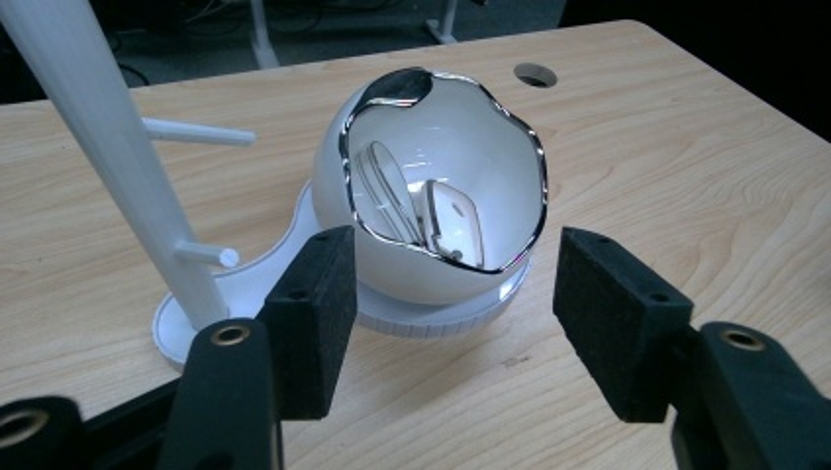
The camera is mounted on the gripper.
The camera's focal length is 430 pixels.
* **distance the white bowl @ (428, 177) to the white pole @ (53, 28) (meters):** 0.200
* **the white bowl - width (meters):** 0.121
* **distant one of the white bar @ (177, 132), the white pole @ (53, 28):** white bar
